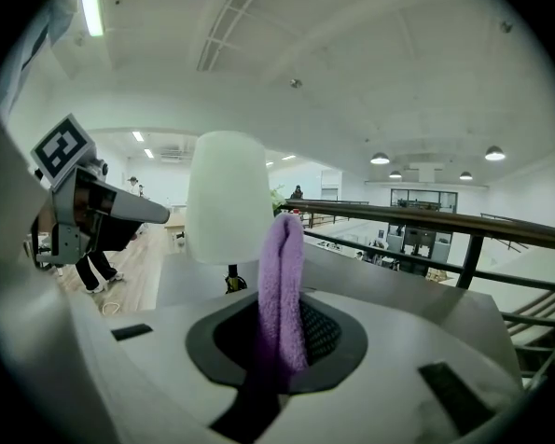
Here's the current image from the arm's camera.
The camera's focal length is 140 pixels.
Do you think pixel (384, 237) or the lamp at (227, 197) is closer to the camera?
lamp at (227, 197)
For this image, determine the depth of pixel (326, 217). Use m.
4.8
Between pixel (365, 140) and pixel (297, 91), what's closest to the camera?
pixel (297, 91)
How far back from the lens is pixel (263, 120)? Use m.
2.5
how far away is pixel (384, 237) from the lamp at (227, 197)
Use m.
8.3
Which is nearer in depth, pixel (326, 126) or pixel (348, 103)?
pixel (348, 103)
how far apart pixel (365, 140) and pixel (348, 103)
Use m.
1.8
